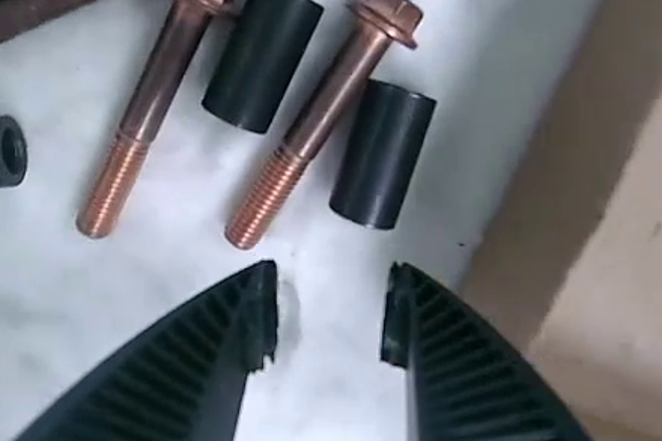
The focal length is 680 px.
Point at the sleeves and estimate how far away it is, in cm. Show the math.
Pixel: (261, 56)
Endpoints: (227, 41), (294, 72)
Size in the image = √((294 - 227)² + (72 - 41)²) = 74 px
Physical size ≈ 1.7 cm
Depth = focal length · physical size / size in the image = 680 · 1.7 / 74 = 15.6 cm
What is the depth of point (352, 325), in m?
0.187
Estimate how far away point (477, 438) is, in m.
0.086
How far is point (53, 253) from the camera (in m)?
0.181
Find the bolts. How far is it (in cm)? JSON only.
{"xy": [151, 101], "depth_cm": 16.3}
